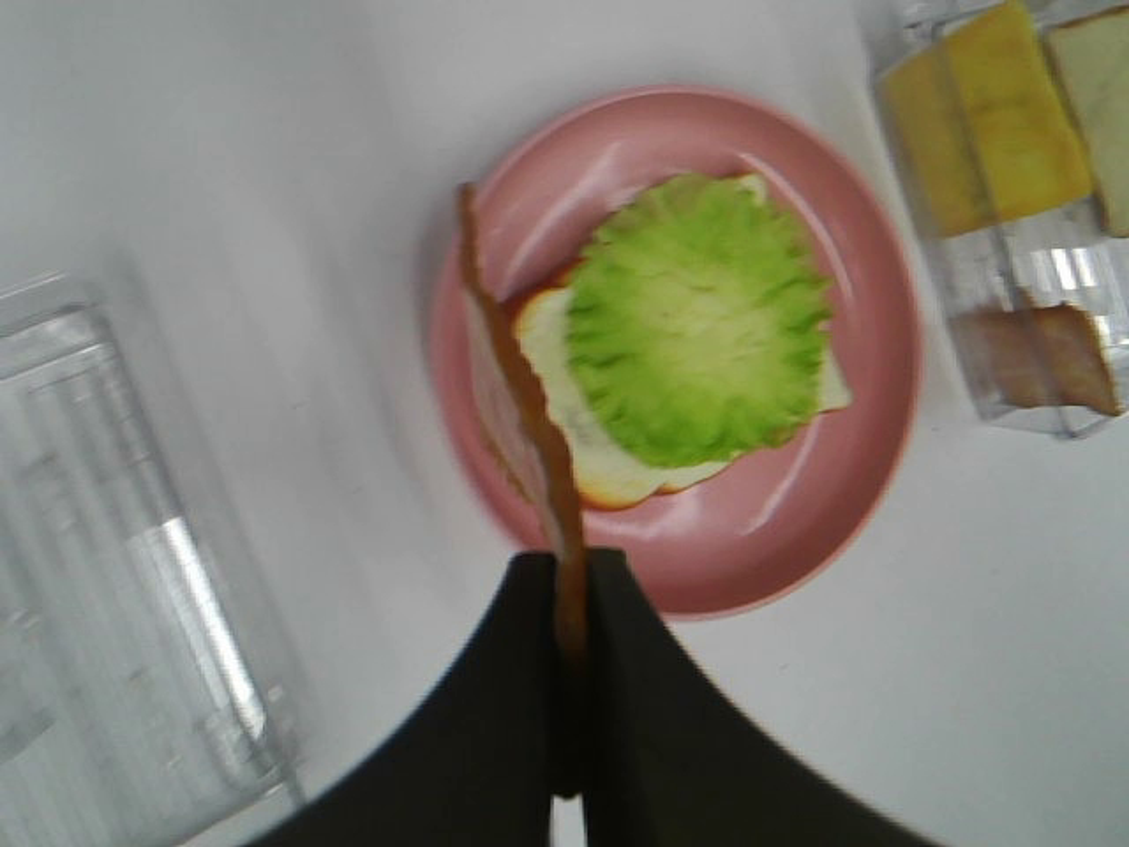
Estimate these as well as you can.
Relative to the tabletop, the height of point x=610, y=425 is 3.6 cm.
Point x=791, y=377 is 3.1 cm above the tabletop.
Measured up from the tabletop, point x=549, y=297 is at 3.3 cm.
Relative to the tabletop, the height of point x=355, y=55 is 0.0 cm.
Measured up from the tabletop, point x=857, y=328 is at 1.5 cm.
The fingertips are 22.8 cm off the tabletop.
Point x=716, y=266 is 3.0 cm above the tabletop.
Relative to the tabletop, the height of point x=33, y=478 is 0.0 cm.
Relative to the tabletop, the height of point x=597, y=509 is 2.5 cm.
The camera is 34.5 cm above the tabletop.
